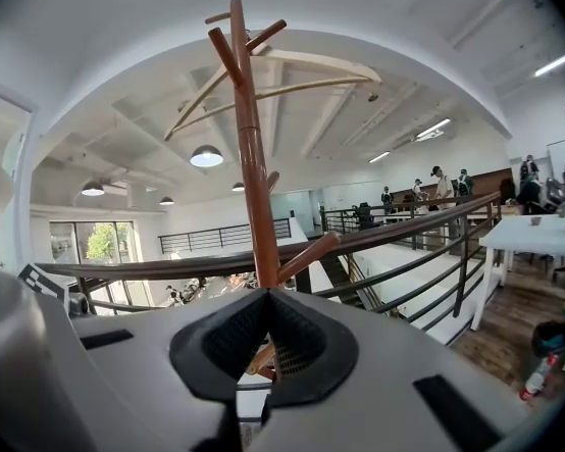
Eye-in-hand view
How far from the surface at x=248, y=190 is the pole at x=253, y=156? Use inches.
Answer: about 1.7 in
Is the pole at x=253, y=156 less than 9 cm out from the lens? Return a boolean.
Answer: false
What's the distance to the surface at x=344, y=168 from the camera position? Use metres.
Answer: about 5.941 m
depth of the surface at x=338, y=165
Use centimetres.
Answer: about 594.3 cm
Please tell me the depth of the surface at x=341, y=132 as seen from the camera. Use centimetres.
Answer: about 420.9 cm
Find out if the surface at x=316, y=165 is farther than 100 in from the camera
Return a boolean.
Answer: true
